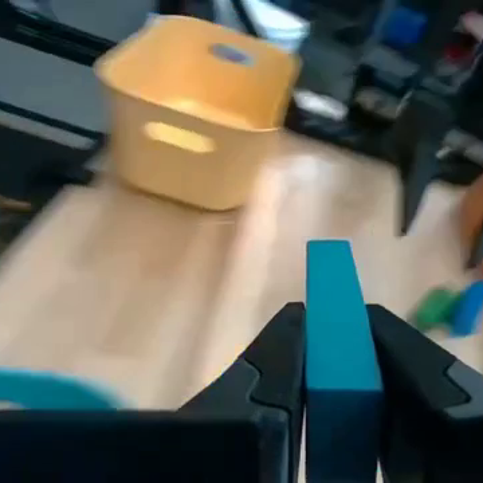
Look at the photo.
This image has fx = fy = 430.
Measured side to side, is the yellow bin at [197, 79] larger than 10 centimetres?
yes
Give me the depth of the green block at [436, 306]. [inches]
approx. 18.4 inches
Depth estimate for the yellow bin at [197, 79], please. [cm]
approx. 64.4 centimetres
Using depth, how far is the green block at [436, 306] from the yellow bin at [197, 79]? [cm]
approx. 46.6 centimetres
